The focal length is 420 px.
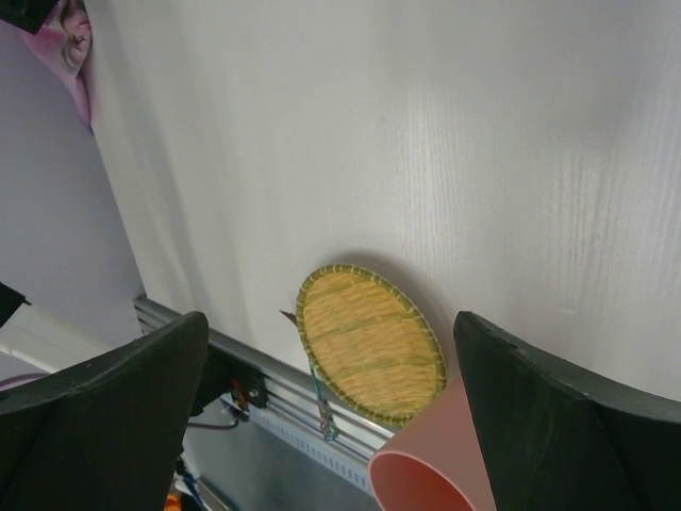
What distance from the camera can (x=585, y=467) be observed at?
7.2 cm

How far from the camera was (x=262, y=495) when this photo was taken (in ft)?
2.582

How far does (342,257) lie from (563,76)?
0.234 metres

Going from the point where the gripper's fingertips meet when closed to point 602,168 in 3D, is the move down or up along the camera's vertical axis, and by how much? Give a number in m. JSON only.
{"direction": "up", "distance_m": 0.073}

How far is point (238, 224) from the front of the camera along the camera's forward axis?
19.71 inches

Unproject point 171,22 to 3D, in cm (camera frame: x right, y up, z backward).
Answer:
(-18.0, 25.2, -44.0)

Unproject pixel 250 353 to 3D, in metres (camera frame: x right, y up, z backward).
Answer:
(-0.131, -0.138, -0.606)

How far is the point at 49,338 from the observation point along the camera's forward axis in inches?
18.65

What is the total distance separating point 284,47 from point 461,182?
7.57 inches

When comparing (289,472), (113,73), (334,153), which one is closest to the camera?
(334,153)

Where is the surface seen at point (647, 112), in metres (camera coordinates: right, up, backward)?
(0.162, 0.077, -0.217)

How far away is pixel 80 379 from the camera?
84mm

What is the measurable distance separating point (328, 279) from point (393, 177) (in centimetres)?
12.6

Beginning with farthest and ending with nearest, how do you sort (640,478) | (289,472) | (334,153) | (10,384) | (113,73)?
(10,384) > (289,472) > (113,73) > (334,153) > (640,478)

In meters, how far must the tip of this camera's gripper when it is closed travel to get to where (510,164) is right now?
0.188

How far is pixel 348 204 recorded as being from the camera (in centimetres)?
37.7

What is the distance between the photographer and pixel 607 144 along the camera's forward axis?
0.233 meters

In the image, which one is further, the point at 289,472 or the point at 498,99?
the point at 289,472

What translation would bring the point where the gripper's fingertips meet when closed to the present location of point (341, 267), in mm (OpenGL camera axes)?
(4, 12, -236)

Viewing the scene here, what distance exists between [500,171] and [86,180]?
29.05 inches

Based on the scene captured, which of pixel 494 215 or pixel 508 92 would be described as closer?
pixel 508 92

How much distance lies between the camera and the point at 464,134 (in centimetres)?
28.4

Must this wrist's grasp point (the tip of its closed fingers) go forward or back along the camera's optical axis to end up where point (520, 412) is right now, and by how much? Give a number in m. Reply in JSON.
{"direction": "back", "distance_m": 0.052}

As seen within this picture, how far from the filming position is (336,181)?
374 millimetres

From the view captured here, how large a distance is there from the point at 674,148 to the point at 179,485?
49.21 inches

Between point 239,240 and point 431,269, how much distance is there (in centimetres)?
26.3

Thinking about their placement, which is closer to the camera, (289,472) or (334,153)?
(334,153)
